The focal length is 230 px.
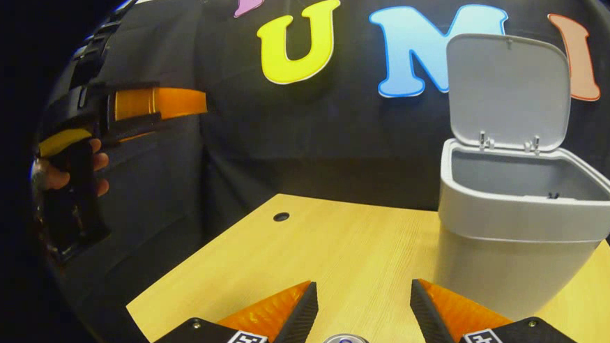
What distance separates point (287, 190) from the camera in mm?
814

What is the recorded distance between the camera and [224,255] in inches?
20.65

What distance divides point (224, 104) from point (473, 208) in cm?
84.0

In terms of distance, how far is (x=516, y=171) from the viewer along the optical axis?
23.0cm

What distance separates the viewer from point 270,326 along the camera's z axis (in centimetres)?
8.3

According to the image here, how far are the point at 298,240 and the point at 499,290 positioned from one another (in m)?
0.45

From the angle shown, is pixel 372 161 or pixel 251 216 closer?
pixel 372 161

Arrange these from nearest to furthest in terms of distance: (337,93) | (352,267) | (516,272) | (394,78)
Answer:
(516,272) → (352,267) → (394,78) → (337,93)

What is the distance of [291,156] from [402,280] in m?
0.54

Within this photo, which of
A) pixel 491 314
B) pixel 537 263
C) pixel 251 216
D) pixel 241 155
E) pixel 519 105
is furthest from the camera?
pixel 241 155

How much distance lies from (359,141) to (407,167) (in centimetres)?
15.2

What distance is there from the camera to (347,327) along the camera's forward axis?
0.27m

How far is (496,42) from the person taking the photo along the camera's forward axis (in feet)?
0.53

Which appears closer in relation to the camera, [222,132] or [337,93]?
[337,93]

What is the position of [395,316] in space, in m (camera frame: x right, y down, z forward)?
(0.128, 0.262, 0.260)

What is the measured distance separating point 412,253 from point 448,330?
387 mm

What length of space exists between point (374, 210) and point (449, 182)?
43.5 centimetres

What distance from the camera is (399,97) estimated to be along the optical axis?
470 millimetres

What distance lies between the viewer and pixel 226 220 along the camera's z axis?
0.98 meters

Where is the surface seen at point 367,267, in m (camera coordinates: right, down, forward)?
(0.117, 0.216, 0.391)

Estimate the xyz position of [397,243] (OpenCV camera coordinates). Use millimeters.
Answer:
(198, 182, 437)

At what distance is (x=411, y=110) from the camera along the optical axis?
0.47m

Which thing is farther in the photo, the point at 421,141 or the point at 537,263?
the point at 421,141
